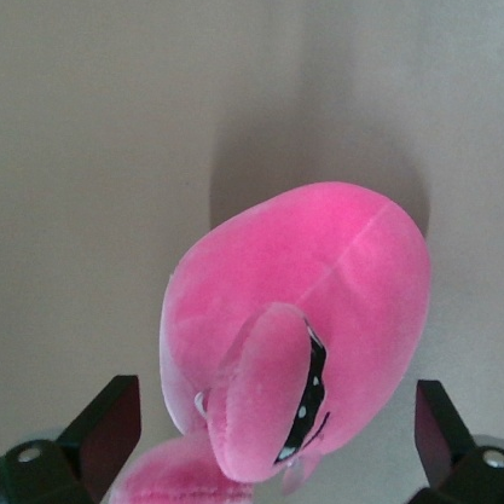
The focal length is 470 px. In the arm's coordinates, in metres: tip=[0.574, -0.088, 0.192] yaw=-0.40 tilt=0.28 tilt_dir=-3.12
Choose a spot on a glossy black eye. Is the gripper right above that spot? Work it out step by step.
Glossy black eye: at (313, 394)
Going straight down, the gripper lands at: (278, 408)
Error right in the picture: about 0.009 m
Error up in the picture: about -0.003 m
Picture right, in the arm's axes = (cos(yaw), sin(yaw)) = (cos(-0.40), sin(-0.40)) = (0.921, -0.389)
Picture up, in the arm's axes = (-sin(yaw), cos(yaw)) = (0.389, 0.921)
Move = error right * picture right + error up * picture up = 0.009 * (0.921, -0.389) + (-0.003) * (0.389, 0.921) = (0.007, -0.006) m
New position = tip + move = (0.574, -0.088) + (0.007, -0.006) = (0.581, -0.094) m
Length of the move = sqrt(0.007^2 + (-0.006)^2) = 0.009 m
Lined up (within 0.02 m)? 0.009 < 0.02, so yes
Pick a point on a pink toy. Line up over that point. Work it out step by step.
Pink toy: at (295, 310)
Going straight down, the gripper lands at: (278, 408)
Error right in the picture: about 0.002 m
Error up in the picture: about 0.030 m
Picture right, in the arm's axes = (cos(yaw), sin(yaw)) = (cos(-0.40), sin(-0.40)) = (0.921, -0.389)
Picture up, in the arm's axes = (-sin(yaw), cos(yaw)) = (0.389, 0.921)
Move = error right * picture right + error up * picture up = 0.002 * (0.921, -0.389) + 0.030 * (0.389, 0.921) = (0.014, 0.027) m
New position = tip + move = (0.574, -0.088) + (0.014, 0.027) = (0.588, -0.061) m
Length of the move = sqrt(0.014^2 + 0.027^2) = 0.030 m
Lined up already (within 0.02 m)? 0.030 >= 0.02, so no
